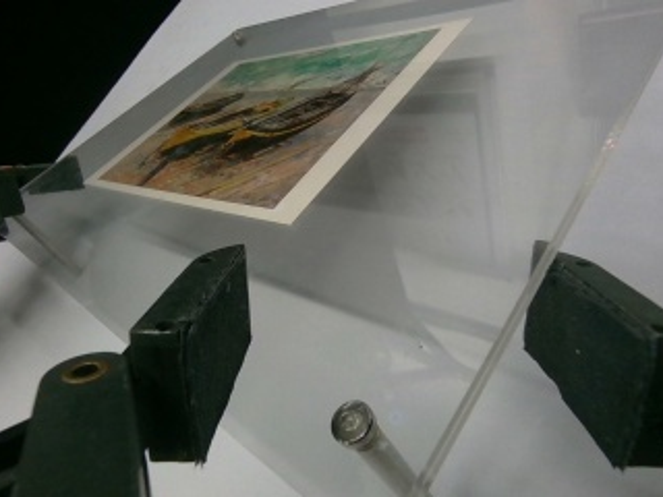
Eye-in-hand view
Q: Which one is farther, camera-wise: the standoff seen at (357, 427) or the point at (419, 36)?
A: The point at (419, 36).
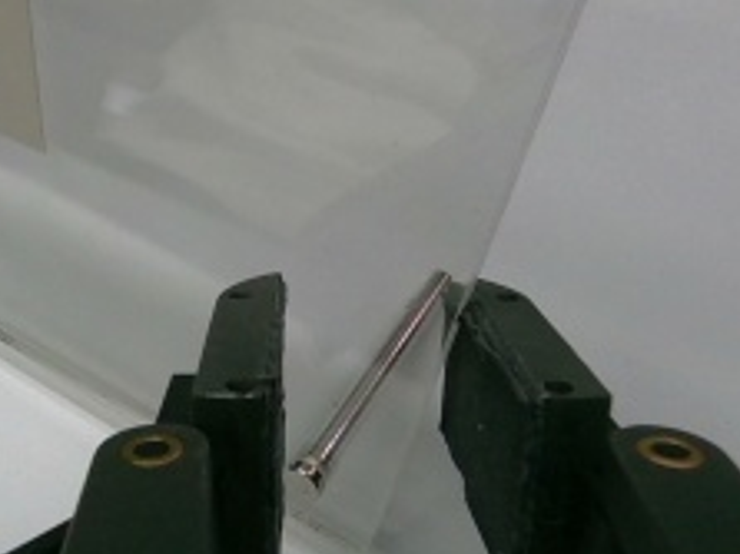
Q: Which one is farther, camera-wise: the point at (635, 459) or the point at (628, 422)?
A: The point at (628, 422).
